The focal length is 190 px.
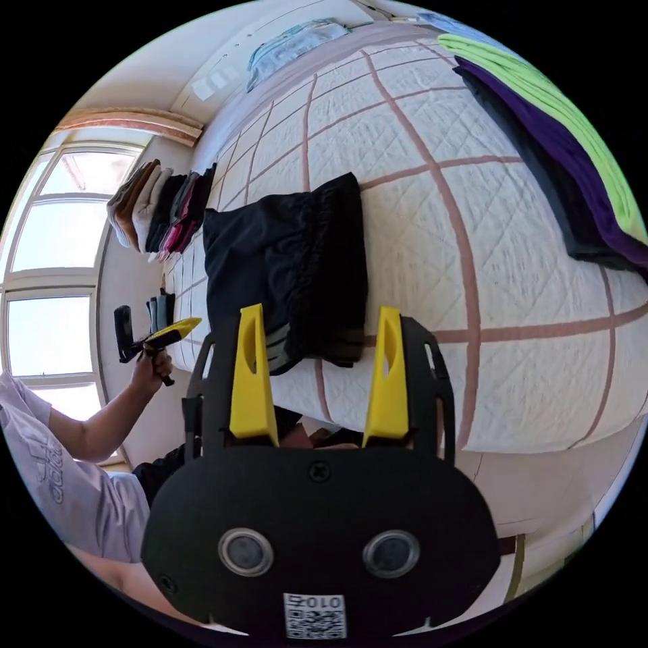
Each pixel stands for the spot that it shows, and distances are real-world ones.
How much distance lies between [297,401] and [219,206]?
60.1 centimetres

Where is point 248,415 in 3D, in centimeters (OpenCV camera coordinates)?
(-2.7, 3.1, 6.3)

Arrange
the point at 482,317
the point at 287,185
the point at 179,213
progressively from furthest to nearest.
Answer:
the point at 179,213 > the point at 287,185 > the point at 482,317

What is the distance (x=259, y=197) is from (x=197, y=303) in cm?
39.2

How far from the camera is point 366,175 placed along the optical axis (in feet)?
0.640

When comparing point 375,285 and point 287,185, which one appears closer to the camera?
point 375,285

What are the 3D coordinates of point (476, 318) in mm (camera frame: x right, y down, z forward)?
(142, -12, 140)

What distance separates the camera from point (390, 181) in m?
0.177

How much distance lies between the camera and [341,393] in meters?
0.231

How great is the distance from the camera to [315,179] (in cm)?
24.4

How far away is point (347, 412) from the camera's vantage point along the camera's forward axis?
0.745ft

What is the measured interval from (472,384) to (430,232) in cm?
15.6

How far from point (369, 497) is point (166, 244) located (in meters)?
0.990

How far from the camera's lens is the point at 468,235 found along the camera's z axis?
0.136m

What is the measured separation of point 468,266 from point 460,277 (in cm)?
1.5

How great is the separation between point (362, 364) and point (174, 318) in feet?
3.118

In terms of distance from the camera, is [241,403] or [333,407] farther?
[333,407]

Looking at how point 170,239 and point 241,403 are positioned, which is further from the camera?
point 170,239

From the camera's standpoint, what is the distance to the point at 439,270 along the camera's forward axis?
158 mm

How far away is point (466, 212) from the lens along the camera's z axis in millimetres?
133

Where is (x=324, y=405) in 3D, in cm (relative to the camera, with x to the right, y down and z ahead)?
(0.4, 10.2, 24.8)

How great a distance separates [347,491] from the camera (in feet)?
0.132

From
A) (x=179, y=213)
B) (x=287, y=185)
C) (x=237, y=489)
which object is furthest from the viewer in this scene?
(x=179, y=213)
